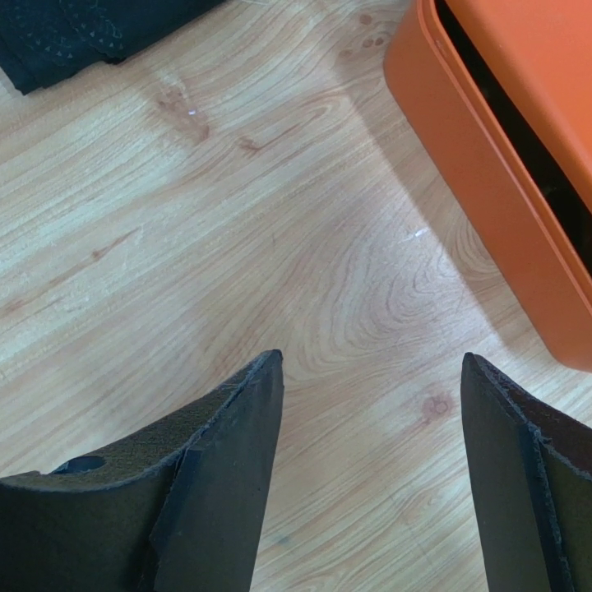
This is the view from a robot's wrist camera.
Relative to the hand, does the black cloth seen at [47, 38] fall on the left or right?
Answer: left
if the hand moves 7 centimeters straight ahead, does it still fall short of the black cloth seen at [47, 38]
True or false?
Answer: true
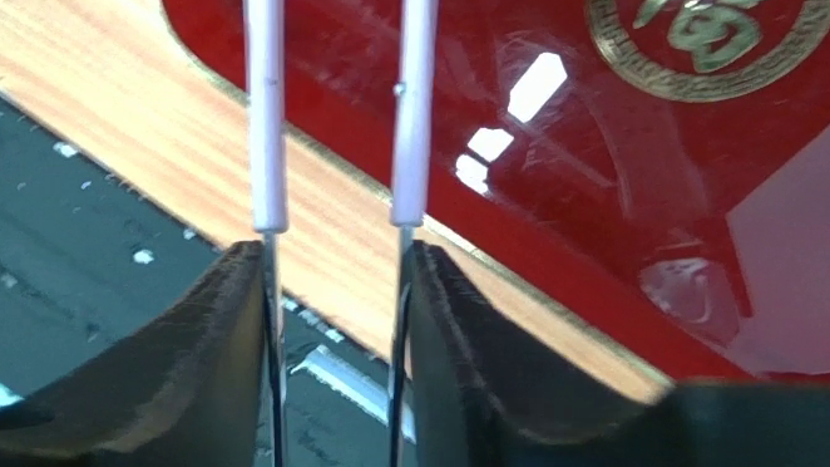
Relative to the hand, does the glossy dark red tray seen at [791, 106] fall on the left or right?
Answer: right
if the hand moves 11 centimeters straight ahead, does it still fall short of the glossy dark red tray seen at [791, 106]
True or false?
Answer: false
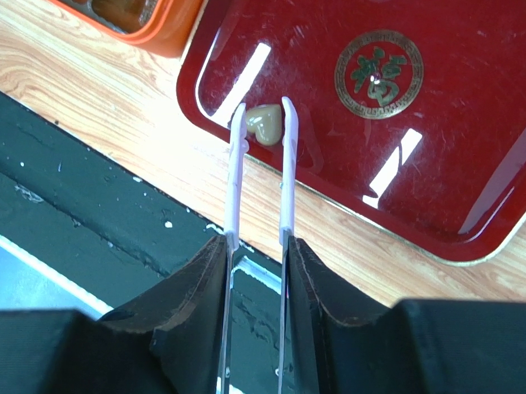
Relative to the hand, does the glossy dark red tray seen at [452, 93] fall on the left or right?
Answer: right
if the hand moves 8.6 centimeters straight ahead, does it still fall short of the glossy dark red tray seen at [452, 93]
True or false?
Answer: true
